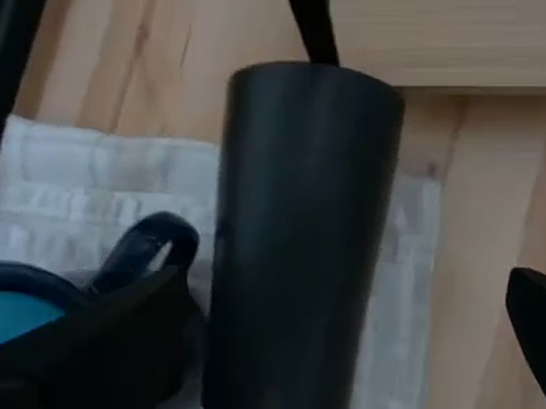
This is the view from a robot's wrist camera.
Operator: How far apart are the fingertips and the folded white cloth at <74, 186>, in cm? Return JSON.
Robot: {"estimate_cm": 20.2}
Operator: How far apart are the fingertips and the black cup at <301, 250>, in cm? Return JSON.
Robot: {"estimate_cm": 6.5}
